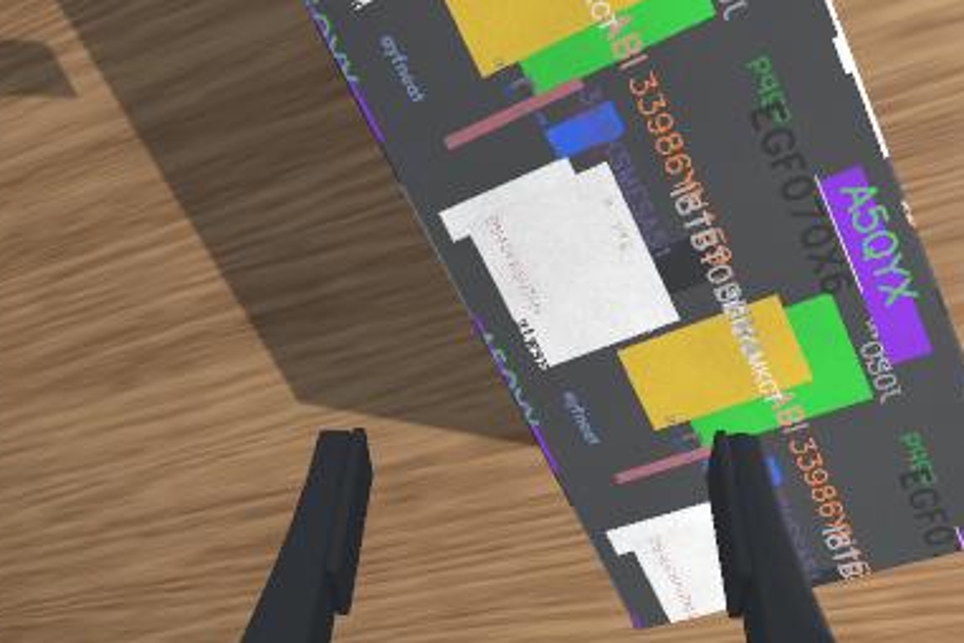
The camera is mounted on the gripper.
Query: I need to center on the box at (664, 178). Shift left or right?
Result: right
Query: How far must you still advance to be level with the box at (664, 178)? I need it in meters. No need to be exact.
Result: 0.05 m
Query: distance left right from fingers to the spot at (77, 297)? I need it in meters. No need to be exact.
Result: left 0.14 m
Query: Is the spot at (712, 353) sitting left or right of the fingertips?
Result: right
